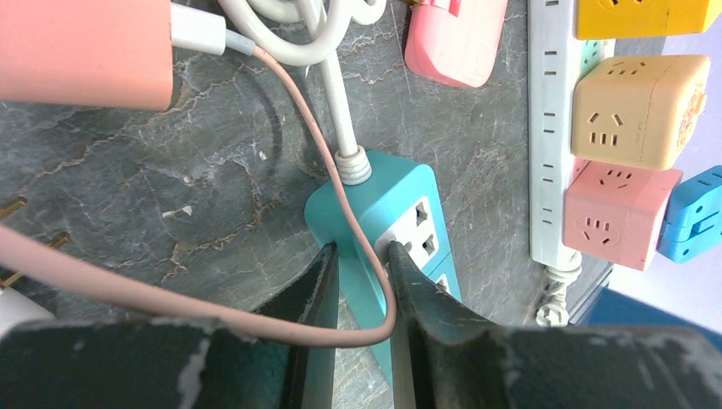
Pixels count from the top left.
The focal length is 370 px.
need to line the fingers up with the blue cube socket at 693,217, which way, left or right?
Right

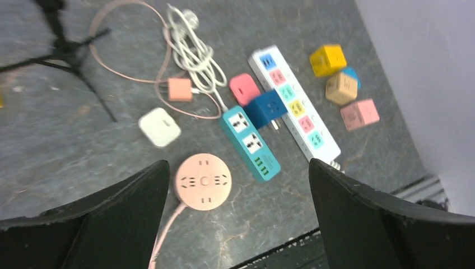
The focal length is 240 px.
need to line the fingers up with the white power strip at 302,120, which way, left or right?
Right

